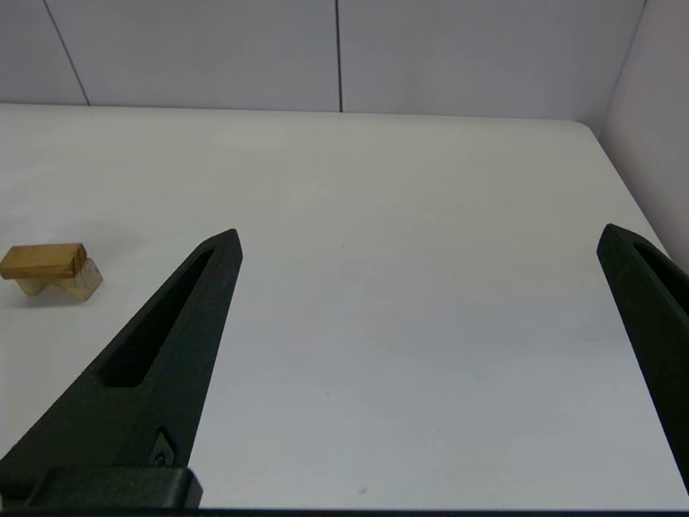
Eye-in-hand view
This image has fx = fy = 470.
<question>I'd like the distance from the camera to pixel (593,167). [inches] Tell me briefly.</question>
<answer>Measured from the camera, pixel (593,167) is 20.8 in away.</answer>
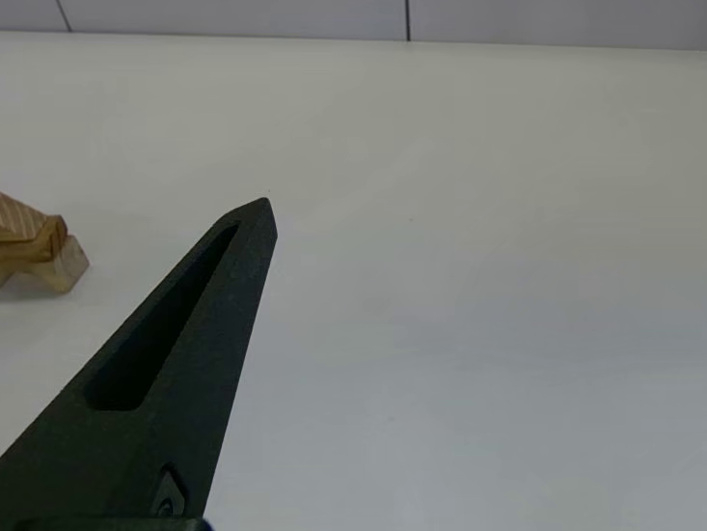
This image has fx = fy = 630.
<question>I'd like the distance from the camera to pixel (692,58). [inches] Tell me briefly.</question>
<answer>Measured from the camera, pixel (692,58) is 22.3 in away.</answer>
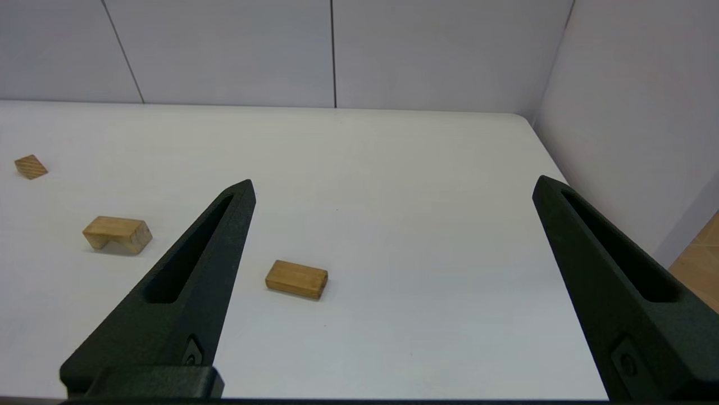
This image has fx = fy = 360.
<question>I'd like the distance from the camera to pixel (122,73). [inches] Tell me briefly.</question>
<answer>Measured from the camera, pixel (122,73) is 25.5 in away.</answer>
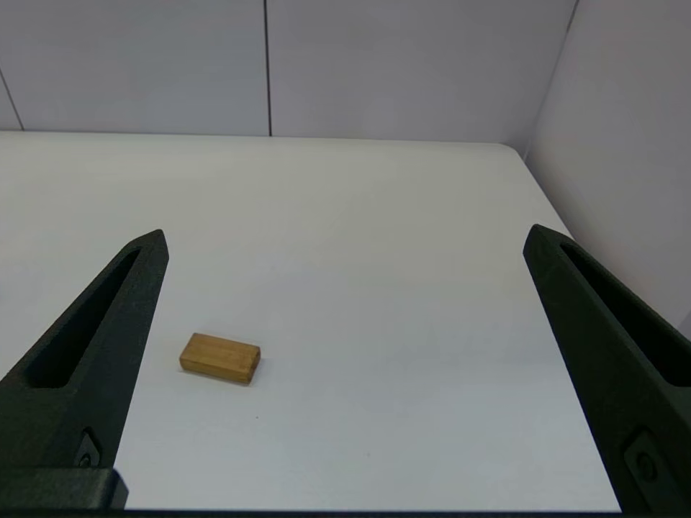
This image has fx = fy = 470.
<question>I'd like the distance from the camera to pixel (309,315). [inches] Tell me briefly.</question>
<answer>Measured from the camera, pixel (309,315) is 15.4 in away.</answer>
